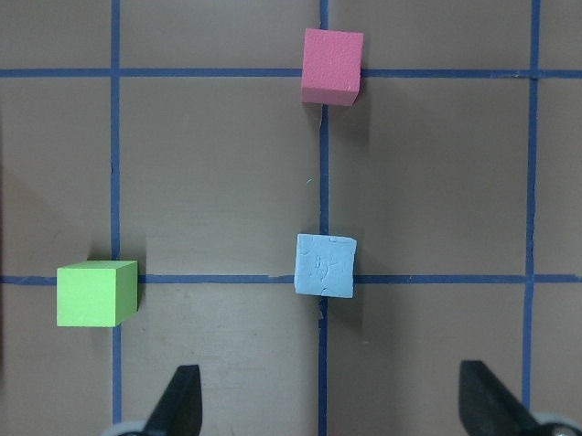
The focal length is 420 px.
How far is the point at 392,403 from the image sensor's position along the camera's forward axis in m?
0.495

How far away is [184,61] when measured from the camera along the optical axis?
48.9 cm

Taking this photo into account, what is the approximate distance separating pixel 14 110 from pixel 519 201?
0.594 meters

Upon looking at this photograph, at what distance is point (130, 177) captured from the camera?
0.492m

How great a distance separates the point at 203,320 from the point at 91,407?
6.57 inches

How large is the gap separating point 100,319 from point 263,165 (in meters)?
0.238

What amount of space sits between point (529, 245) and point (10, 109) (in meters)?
0.622

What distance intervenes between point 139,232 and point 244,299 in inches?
5.69

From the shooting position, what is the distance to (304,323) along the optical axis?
49.4 cm

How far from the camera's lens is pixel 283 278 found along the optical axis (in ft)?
1.619

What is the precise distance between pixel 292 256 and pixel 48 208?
288 mm

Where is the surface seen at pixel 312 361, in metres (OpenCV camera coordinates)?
(0.025, 0.168, 0.495)

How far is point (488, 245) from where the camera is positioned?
0.492 metres

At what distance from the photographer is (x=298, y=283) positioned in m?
0.433

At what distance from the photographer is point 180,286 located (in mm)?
494

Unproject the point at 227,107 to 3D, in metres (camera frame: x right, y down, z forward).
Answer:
(-0.073, -0.128, 0.490)

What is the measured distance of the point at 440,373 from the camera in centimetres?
49.5

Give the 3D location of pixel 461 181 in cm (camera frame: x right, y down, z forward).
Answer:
(19.8, -4.2, 49.1)
